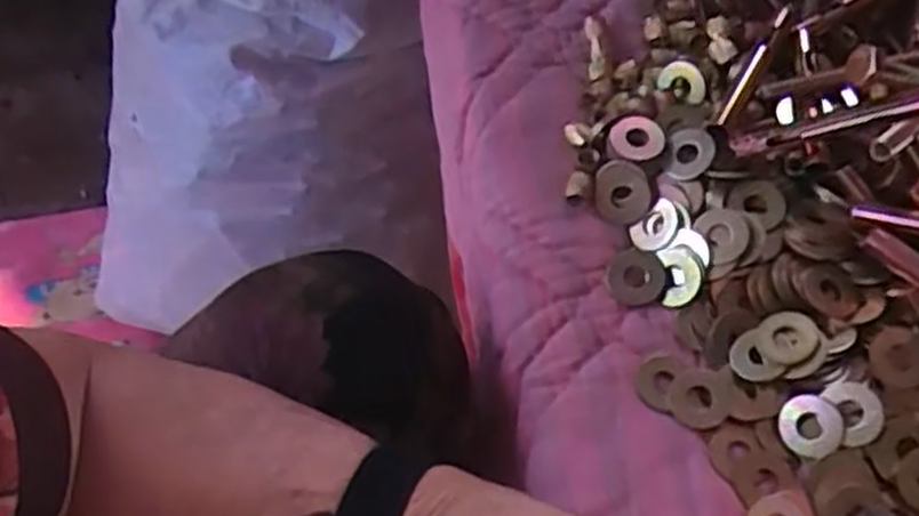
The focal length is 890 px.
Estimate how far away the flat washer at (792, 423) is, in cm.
35.6
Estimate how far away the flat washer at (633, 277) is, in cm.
39.1
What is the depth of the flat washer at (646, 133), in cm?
40.1
